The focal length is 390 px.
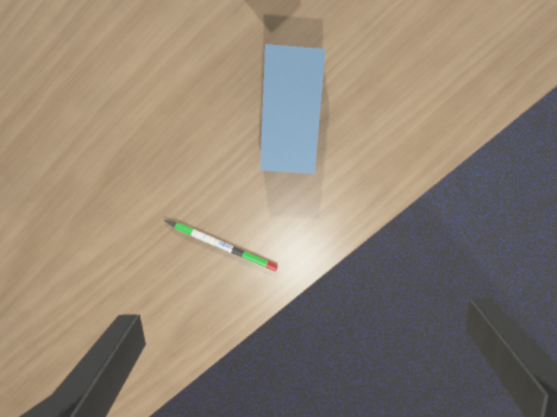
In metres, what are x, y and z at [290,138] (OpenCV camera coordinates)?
(0.013, -0.069, 0.388)

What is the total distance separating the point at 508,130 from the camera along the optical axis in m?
1.26

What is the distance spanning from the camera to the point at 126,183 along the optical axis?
444mm

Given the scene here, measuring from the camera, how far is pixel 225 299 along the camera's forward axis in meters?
0.48

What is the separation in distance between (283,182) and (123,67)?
20.0 centimetres

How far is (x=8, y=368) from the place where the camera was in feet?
1.72

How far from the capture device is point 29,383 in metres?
0.53

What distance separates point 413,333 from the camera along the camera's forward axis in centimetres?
150.0

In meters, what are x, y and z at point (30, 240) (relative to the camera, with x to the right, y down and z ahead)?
(-0.283, 0.037, 0.468)

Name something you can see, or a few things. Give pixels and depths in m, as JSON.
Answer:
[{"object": "block", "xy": [290, 108], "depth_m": 0.380}, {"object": "pen", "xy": [223, 245], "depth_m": 0.455}]

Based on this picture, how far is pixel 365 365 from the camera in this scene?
1550 millimetres

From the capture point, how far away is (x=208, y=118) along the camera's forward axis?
0.42 meters
